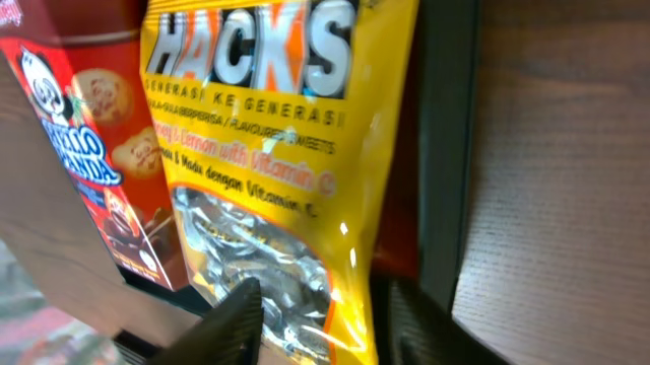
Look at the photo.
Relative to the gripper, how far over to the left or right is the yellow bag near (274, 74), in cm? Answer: It comes to 1.2 centimetres left.
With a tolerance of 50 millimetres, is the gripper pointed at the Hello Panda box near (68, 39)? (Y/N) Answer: N
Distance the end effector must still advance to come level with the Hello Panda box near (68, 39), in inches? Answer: Looks like 2.0 inches.
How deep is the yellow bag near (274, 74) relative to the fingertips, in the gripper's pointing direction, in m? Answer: Around 0.016 metres to go.
